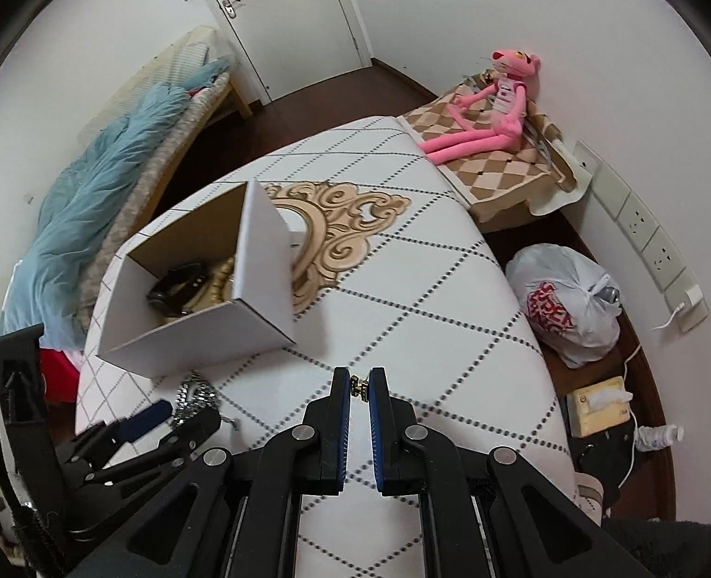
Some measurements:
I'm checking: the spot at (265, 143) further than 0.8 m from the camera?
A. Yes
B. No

A

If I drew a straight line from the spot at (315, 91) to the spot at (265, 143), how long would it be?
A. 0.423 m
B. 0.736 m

B

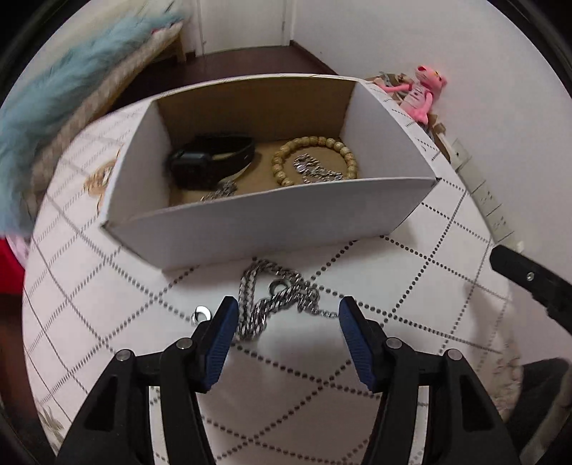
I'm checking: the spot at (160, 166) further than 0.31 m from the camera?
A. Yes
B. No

B

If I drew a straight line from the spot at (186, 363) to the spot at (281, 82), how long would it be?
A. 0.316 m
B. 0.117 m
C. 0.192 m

C

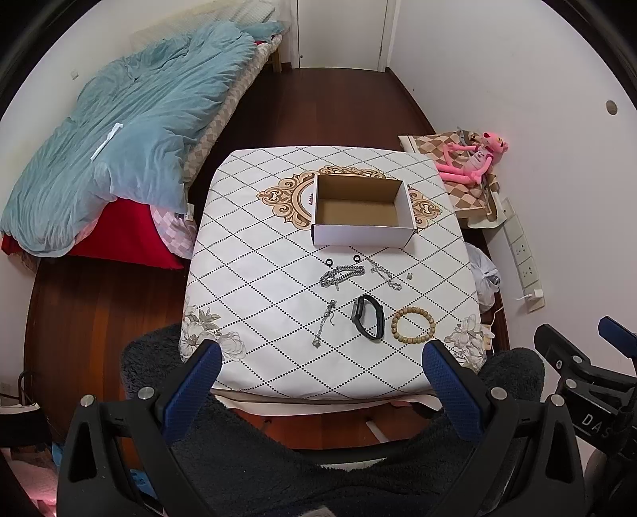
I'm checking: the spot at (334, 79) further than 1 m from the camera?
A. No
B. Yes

B

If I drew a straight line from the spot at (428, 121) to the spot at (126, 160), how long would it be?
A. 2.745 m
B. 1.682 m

B

